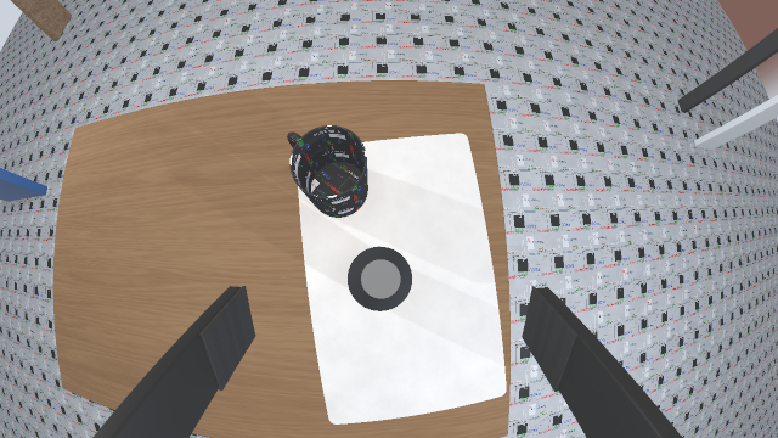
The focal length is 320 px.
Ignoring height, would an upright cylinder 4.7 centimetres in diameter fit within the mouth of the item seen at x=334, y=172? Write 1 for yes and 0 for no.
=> 1
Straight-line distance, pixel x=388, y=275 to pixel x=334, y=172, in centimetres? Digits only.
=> 22.8
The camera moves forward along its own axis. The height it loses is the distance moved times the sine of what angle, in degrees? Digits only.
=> 79
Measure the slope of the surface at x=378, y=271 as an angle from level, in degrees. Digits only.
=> 0
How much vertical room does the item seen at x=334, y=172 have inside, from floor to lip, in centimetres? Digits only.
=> 10.4
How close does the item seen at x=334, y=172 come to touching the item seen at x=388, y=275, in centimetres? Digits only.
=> 6.1
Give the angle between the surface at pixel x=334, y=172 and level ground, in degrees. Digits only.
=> 0
